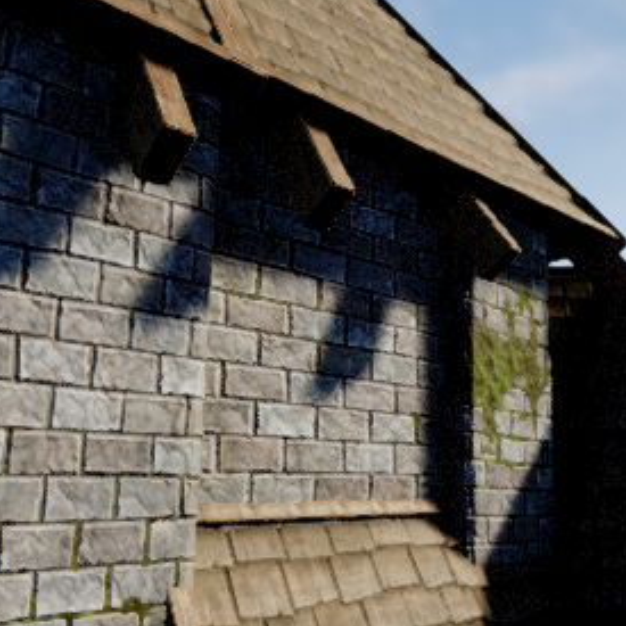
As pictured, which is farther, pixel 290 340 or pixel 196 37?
pixel 290 340

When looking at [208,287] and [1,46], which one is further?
[208,287]

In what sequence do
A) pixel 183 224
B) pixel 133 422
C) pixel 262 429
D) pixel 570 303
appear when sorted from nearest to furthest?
pixel 133 422 < pixel 183 224 < pixel 262 429 < pixel 570 303

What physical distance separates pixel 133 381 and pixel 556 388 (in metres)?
3.94

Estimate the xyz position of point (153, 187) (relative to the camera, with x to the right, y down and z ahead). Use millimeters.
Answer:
(-705, -579, 3712)

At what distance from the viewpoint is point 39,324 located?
3302 mm

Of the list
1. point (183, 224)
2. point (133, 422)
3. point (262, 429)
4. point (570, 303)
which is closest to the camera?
point (133, 422)

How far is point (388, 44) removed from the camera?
5.70 meters

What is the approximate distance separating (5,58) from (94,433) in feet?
5.30

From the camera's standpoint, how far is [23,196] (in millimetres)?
3363

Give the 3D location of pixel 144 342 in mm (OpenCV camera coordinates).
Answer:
(-724, 148, 3544)

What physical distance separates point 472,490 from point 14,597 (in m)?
2.71

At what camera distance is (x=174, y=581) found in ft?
11.2

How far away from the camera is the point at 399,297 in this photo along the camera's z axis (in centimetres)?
484

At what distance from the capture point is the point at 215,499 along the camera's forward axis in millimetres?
3830

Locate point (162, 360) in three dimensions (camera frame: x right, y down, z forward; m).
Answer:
(-0.65, 0.23, 3.58)

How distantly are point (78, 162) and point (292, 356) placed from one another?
57.9 inches

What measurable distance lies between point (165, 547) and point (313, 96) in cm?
232

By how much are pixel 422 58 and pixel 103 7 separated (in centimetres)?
323

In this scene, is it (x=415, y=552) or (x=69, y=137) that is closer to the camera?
(x=69, y=137)

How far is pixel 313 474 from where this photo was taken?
4197 millimetres

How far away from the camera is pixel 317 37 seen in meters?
4.80

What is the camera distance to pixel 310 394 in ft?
14.0
